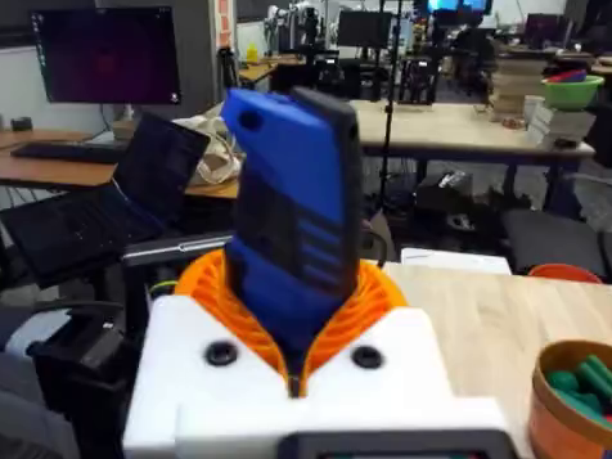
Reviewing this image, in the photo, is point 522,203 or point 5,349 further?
point 522,203

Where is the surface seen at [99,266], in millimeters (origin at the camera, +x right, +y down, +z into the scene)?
(-364, 66, 814)

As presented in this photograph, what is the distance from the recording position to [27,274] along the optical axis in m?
2.307

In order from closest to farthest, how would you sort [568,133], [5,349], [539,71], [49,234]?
[5,349]
[49,234]
[568,133]
[539,71]

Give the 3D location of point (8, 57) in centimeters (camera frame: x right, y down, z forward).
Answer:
(-150.2, -87.0, 228.6)

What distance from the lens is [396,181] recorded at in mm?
2840

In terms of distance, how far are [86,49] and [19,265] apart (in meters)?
1.233

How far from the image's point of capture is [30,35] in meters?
2.395

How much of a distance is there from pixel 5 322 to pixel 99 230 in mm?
570

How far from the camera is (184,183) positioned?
0.901 m

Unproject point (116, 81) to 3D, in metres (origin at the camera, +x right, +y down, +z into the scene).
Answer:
(-0.729, -0.569, 1.764)

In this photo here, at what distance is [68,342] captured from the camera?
1.147ft

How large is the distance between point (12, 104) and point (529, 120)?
2.450m

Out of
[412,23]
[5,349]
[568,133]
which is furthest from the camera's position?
[412,23]

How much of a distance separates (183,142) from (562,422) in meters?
0.778

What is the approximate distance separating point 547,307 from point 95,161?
1.495 m

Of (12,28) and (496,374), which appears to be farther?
(12,28)

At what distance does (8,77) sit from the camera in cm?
229.2

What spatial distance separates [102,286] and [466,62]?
5486 millimetres

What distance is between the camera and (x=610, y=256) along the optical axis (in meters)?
1.325

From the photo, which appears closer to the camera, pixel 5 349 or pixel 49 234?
pixel 5 349

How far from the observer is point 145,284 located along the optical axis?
270mm

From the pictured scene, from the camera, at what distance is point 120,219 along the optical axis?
958mm
